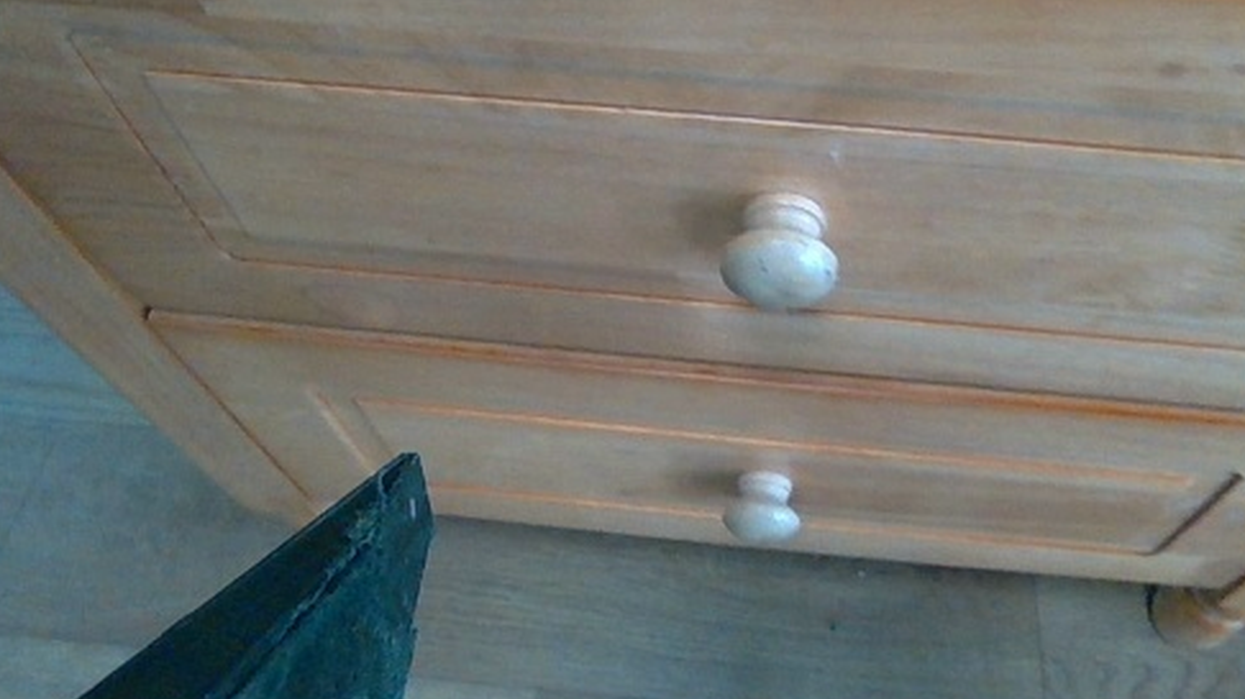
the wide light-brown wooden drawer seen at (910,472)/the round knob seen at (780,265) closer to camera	round knob
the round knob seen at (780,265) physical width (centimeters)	2.2
